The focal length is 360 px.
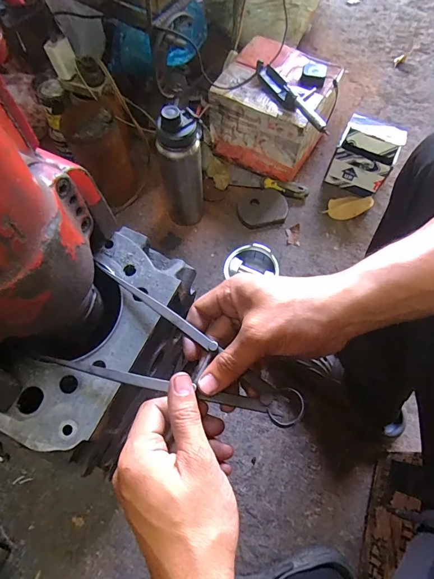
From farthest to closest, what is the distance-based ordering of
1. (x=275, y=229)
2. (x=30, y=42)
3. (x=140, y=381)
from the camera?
(x=30, y=42)
(x=275, y=229)
(x=140, y=381)

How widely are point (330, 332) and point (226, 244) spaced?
0.544 meters

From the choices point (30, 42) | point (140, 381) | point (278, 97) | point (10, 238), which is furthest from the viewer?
point (30, 42)

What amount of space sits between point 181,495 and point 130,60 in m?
0.950

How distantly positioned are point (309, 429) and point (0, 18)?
119.7cm

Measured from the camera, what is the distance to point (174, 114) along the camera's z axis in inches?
22.63

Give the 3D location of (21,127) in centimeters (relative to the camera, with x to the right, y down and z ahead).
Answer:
(-12.8, -10.6, 23.4)

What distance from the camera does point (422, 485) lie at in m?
0.363

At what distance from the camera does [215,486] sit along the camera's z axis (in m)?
0.215

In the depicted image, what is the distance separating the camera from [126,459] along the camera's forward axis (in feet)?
0.735

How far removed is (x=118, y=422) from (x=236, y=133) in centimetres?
65.4

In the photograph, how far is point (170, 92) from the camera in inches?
27.08

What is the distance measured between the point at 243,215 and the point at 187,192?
6.39 inches

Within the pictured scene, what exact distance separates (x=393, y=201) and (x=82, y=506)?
0.645 metres

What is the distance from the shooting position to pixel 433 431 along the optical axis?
53.3cm

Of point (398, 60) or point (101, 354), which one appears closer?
point (101, 354)

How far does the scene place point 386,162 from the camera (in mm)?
740

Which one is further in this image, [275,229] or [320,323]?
[275,229]

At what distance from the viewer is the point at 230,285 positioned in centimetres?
28.9

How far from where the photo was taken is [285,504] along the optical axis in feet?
1.958

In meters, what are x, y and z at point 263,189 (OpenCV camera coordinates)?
(0.107, -0.230, 0.831)

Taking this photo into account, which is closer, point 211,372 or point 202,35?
point 211,372

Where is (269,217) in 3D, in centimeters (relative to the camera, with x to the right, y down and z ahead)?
(11.8, -16.0, 80.6)
